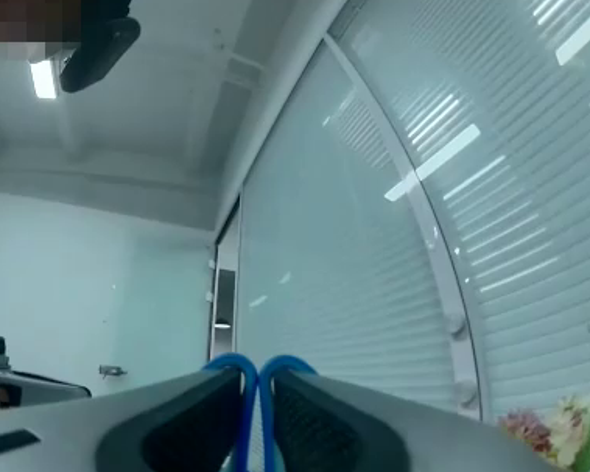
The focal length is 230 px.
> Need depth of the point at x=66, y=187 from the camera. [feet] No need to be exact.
About 6 feet
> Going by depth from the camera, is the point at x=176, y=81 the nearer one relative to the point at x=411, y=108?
No
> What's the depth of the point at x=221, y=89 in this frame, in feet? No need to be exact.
About 7 feet
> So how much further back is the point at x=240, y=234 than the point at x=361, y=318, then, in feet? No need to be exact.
About 3 feet
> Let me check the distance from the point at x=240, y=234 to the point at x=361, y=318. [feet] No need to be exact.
About 4 feet
